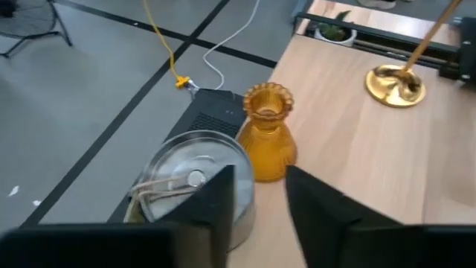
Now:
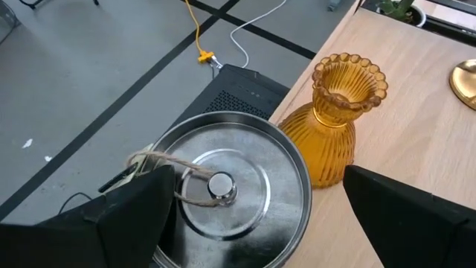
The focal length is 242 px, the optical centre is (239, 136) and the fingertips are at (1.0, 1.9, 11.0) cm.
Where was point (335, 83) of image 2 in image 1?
[262, 104]
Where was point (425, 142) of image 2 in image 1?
[351, 134]
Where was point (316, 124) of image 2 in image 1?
[259, 134]
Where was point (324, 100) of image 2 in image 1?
[254, 118]
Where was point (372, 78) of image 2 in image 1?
[284, 97]
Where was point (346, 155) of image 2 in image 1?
[288, 152]
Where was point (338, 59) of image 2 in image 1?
[260, 87]
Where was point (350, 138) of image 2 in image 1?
[287, 139]
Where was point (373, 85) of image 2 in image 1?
[285, 101]
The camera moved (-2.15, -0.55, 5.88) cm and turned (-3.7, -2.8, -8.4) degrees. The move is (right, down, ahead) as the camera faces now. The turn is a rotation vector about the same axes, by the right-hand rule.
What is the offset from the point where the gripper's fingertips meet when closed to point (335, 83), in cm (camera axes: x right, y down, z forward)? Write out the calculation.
In image 1: (262, 104)
Lens distortion: small
Without the rotation = (262, 104) rotated by (3.7, 2.8, 8.4) degrees = (280, 92)
Shift in x = 280 - 335 = -55 px
Pixels from centre = 280 - 239 = 41 px
Depth = (focal length × move right - pixels from centre × move ahead) / shift = (242 × (-2.15) - 41 × 5.88) / (-55) = (-520.3 - 241.08) / (-55) = -761.38 / (-55) = 13.8 cm
Right of the camera = (x - centre x) × depth / focal length = (335 - 239) × 13.8 / 242 = 5.5 cm
Down from the camera = (y - centre y) × depth / focal length = (83 - 136) × 13.8 / 242 = -3.0 cm
Offset = (right, down, depth) - fingertips = (5.5, -3.0, 13.8) - (1.0, 1.9, 11.0) = (4.5, -4.9, 2.8) cm
Would closing now pinch that exact spot? no
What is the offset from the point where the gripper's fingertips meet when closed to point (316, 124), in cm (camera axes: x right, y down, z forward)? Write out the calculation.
In image 1: (259, 134)
Lens distortion: small
Without the rotation = (259, 134) rotated by (3.7, 2.8, 8.4) degrees = (272, 122)
Shift in x = 272 - 316 = -44 px
Pixels from centre = 272 - 239 = 33 px
Depth = (focal length × move right - pixels from centre × move ahead) / shift = (242 × (-2.15) - 33 × 5.88) / (-44) = (-520.3 - 194.04) / (-44) = -714.34 / (-44) = 16.2 cm
Right of the camera = (x - centre x) × depth / focal length = (316 - 239) × 16.2 / 242 = 5.2 cm
Down from the camera = (y - centre y) × depth / focal length = (124 - 136) × 16.2 / 242 = -0.8 cm
Offset = (right, down, depth) - fingertips = (5.2, -0.8, 16.2) - (1.0, 1.9, 11.0) = (4.2, -2.7, 5.2) cm
Would closing now pinch that exact spot? no
